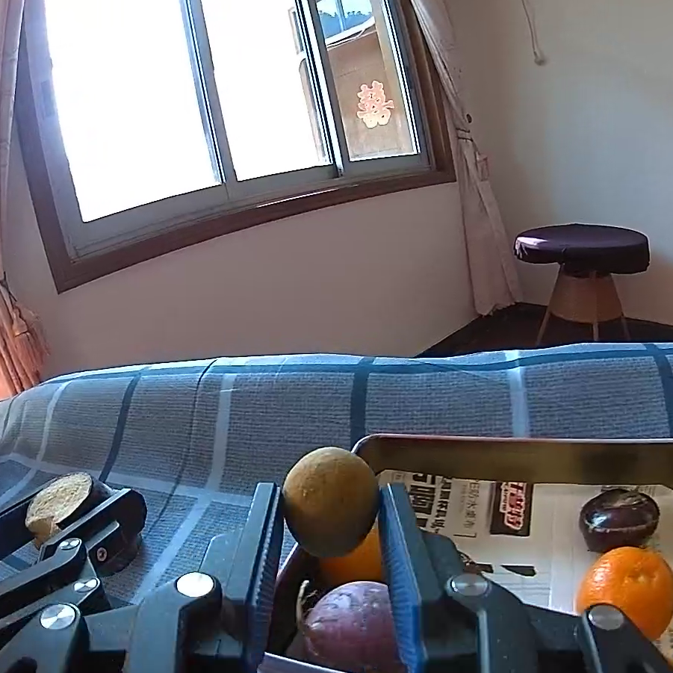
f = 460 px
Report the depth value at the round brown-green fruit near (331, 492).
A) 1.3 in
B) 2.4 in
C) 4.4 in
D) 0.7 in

C

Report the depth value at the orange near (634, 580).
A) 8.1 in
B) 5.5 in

B

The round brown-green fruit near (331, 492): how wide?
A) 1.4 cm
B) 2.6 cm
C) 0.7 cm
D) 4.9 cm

B

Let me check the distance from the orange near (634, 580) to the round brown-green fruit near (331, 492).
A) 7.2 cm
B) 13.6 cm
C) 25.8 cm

B

